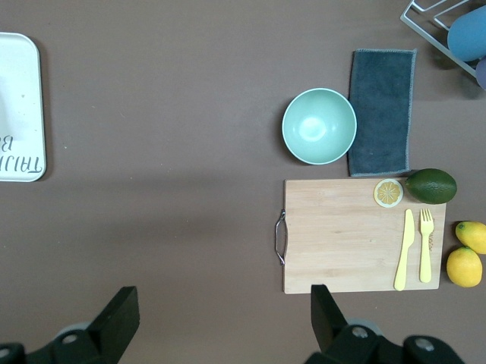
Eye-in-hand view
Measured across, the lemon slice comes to 2.3in.
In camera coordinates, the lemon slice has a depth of 22.7in.
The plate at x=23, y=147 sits 21.7in from the camera.
